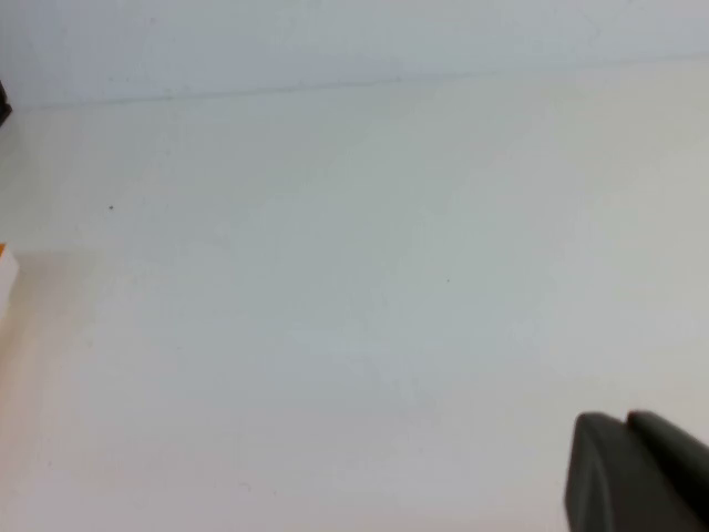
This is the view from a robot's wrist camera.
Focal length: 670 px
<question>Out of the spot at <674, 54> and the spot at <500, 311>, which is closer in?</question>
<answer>spot at <500, 311></answer>
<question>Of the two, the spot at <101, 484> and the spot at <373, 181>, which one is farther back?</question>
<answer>spot at <373, 181></answer>
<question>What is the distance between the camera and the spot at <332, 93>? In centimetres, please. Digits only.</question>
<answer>57.7</answer>
